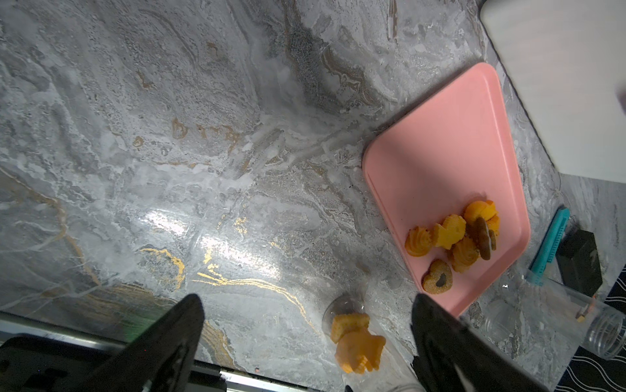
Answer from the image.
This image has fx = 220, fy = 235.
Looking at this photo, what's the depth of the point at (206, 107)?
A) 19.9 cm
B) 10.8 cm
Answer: A
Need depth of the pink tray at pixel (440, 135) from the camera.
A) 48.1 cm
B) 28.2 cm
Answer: B
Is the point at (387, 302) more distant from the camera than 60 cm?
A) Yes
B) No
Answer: B
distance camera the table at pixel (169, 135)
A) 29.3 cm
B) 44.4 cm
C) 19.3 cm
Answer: C
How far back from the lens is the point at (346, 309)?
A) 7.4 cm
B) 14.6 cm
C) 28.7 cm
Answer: C
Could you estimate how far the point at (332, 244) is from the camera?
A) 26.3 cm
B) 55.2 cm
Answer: A
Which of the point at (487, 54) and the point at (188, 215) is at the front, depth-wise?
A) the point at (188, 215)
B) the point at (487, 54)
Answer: A
